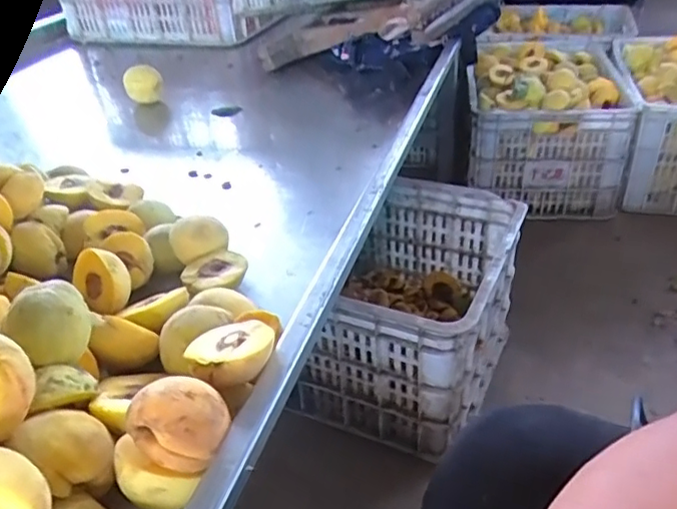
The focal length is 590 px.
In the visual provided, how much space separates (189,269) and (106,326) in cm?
12.8

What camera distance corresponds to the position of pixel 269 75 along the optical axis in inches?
47.71

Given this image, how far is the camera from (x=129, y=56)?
57.49 inches

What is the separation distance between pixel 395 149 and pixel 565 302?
1.886 ft

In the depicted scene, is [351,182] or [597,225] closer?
[351,182]

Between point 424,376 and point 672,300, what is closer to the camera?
point 424,376

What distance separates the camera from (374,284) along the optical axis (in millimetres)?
1112

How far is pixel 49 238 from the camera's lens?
0.621m

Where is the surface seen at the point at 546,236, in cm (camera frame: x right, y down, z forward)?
(44.6, -3.8, 126.5)

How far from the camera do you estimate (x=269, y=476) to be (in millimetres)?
862

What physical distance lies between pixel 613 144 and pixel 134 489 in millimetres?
1117

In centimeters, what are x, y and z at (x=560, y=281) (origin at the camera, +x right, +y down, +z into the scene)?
(43.7, 5.2, 116.0)

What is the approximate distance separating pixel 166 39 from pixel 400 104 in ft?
2.271

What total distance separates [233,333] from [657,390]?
2.695ft

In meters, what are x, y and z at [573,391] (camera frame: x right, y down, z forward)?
(0.396, 0.230, 0.992)

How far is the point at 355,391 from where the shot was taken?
901mm

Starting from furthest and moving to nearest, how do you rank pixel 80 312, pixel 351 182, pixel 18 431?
pixel 351 182 > pixel 80 312 > pixel 18 431

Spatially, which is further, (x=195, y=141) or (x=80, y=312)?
(x=195, y=141)

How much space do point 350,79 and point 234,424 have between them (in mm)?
879

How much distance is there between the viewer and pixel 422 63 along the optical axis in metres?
1.114

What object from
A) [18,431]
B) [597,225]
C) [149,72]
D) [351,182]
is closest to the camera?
[18,431]

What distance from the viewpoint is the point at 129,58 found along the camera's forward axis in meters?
1.464

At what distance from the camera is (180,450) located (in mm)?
364
